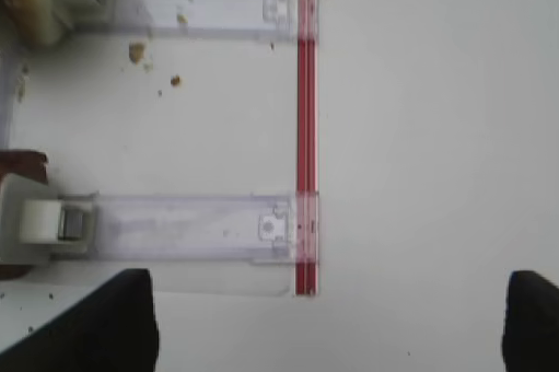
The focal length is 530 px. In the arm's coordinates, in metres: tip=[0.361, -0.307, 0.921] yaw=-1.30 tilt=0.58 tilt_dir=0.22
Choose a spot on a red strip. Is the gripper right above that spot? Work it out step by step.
Red strip: at (307, 274)
Spot straight below the gripper: (318, 288)
Error right in the image ≈ -0.005 m
Error up in the image ≈ 0.008 m
Image right, in the arm's axes = (cos(yaw), sin(yaw)) = (cos(-1.30), sin(-1.30)) = (0.267, -0.964)
Image up, in the arm's axes = (-sin(yaw), cos(yaw)) = (0.964, 0.267)
Move = error right × image right + error up × image up = -0.005 × (0.267, -0.964) + 0.008 × (0.964, 0.267) = (0.006, 0.007) m
New position = tip + move = (0.361, -0.307) + (0.006, 0.007) = (0.367, -0.300) m
Distance to move = √(0.006² + 0.007²) = 0.009 m
Lined up (within 0.02 m)? 0.009 < 0.02, so yes
